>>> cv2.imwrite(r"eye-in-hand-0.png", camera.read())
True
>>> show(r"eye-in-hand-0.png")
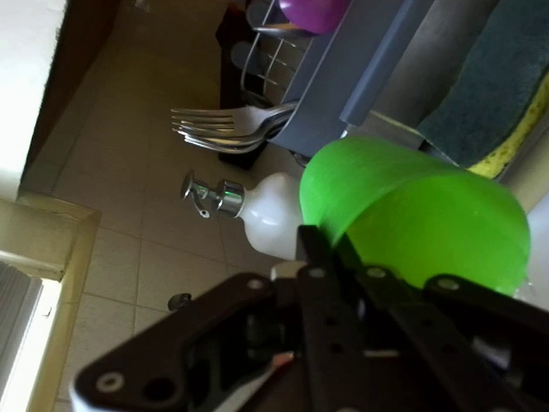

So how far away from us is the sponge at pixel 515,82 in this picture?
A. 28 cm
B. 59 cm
A.
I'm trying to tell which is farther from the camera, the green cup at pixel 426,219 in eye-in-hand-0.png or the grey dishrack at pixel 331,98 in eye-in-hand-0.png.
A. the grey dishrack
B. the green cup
A.
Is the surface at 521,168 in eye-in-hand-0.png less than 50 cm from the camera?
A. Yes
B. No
A.
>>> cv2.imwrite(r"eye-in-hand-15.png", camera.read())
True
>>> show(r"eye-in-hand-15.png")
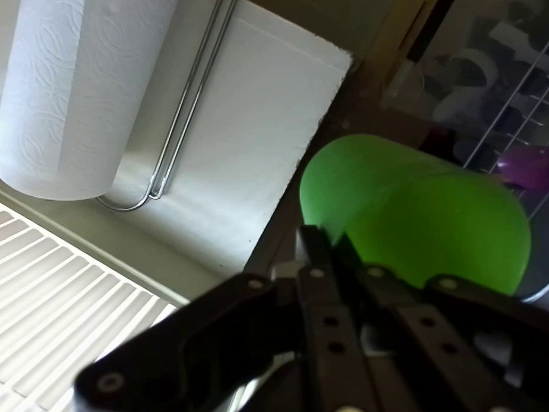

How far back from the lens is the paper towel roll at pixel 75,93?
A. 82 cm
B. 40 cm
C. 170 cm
B.
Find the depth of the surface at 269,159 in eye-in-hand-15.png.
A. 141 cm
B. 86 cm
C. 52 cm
C.
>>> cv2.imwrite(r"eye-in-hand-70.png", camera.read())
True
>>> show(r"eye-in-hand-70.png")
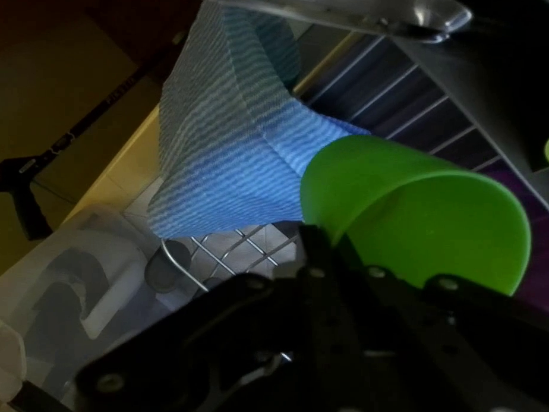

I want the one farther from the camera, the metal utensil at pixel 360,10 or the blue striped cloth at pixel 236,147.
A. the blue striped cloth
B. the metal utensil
A.
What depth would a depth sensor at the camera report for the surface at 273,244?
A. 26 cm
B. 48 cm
B.
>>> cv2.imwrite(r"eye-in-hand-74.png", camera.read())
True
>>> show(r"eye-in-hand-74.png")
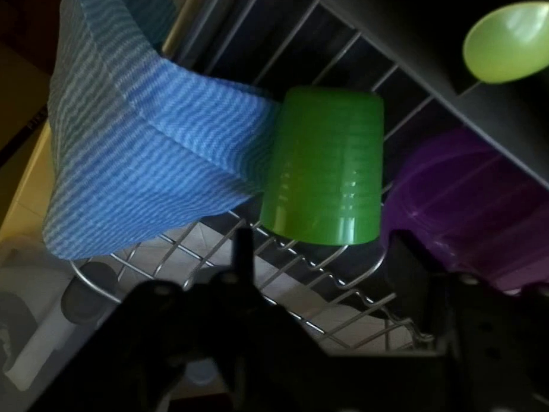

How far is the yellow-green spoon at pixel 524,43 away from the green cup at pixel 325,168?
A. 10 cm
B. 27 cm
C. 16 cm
A.
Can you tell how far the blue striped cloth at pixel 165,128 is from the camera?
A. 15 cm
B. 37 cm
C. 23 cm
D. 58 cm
C.
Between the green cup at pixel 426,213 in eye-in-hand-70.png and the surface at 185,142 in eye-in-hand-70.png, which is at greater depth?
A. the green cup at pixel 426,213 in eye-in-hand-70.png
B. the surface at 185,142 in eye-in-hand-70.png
B.
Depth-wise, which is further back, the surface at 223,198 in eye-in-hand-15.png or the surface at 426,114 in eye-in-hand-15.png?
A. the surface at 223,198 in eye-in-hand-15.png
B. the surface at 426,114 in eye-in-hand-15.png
B.
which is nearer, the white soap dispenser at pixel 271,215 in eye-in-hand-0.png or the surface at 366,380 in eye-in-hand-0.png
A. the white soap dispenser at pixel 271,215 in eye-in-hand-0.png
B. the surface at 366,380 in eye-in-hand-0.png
B.
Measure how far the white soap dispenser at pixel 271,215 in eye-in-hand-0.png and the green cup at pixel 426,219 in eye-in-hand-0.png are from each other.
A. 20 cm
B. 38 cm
A.
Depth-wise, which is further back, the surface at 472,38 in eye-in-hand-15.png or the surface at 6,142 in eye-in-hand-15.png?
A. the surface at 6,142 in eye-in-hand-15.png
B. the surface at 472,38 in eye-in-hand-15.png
B.
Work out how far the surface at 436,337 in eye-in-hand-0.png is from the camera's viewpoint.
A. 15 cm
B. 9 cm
B.
